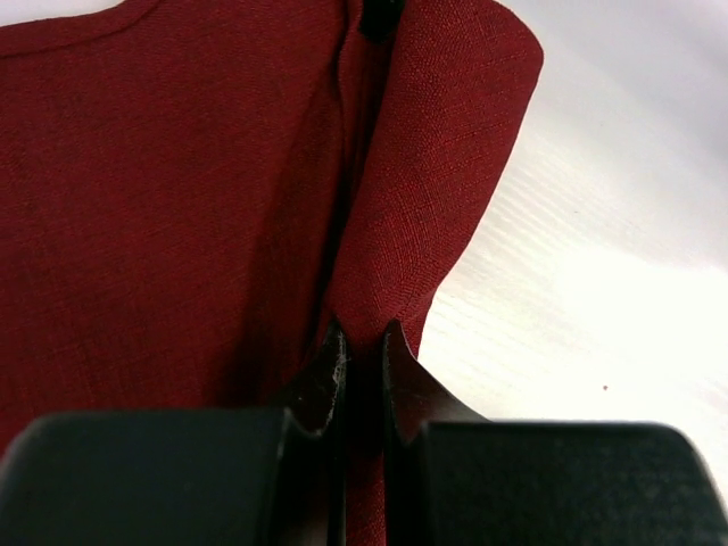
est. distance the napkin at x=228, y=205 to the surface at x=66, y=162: 5 centimetres
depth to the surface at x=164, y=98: 15 centimetres
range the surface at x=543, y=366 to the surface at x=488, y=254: 5 centimetres
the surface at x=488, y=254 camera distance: 18 centimetres
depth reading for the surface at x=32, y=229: 13 centimetres
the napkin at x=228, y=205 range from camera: 15 centimetres
